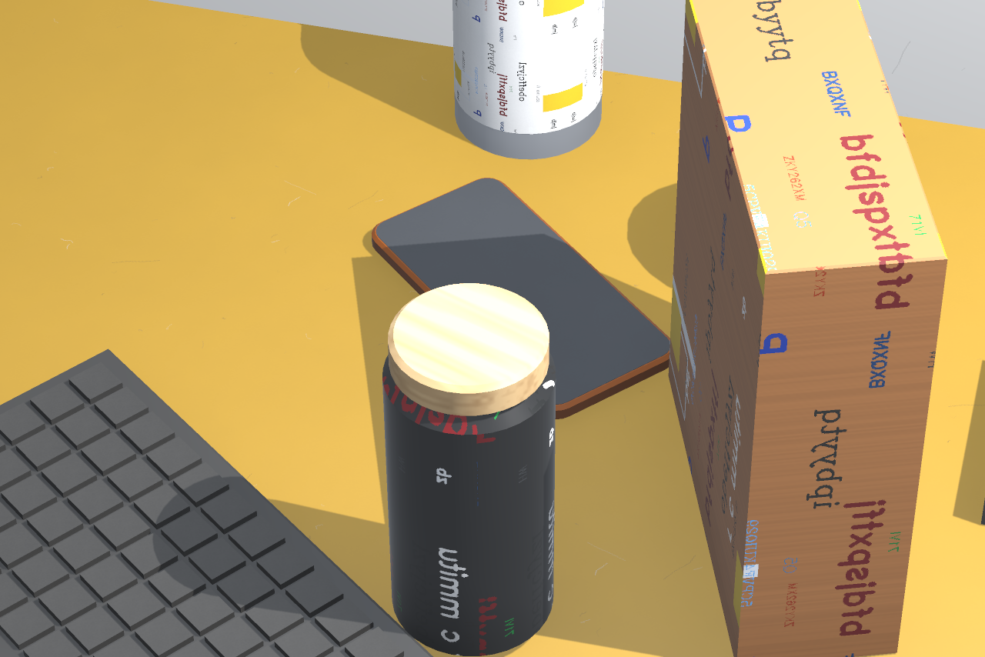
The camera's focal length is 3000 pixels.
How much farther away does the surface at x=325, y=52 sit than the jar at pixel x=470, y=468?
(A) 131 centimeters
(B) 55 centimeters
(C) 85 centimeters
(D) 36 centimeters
D
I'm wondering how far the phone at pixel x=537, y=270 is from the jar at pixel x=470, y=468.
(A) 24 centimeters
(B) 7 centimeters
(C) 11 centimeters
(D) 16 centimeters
A
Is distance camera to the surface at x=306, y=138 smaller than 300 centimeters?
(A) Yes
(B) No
A
